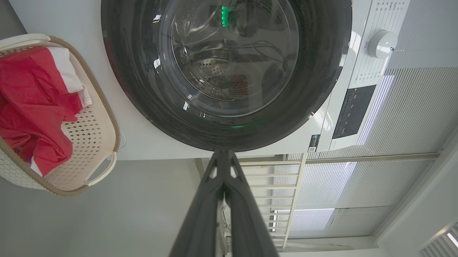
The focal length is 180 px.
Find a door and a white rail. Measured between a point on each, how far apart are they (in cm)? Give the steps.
Door: at (322, 71), depth ≈ 36.1 cm
White rail: at (302, 172), depth ≈ 190.3 cm
Offset in the image plane ≈ 78.2 cm
Depth offset = 190.3 - 36.1 = 154.2 cm
Total distance = √(offset in the image plane² + depth offset²) = √(78.2² + 154.2²) = 172.9 cm
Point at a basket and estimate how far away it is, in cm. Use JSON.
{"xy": [103, 125], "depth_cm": 47.1}
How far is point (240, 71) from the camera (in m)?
0.42
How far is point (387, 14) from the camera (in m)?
0.33
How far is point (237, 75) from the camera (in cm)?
43.1
